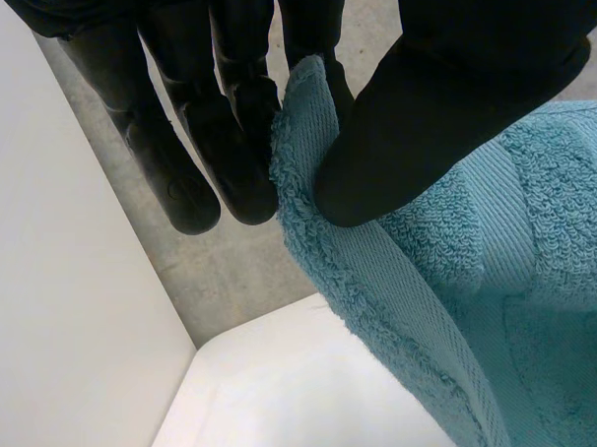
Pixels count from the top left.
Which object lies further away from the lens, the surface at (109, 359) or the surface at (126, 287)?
The surface at (126, 287)
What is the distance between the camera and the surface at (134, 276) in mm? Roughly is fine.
544 mm
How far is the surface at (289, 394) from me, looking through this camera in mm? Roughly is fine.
396 mm
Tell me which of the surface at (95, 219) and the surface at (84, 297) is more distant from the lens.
The surface at (95, 219)
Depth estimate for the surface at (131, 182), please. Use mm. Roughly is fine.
601 mm
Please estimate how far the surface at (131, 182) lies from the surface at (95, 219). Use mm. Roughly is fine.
110 mm
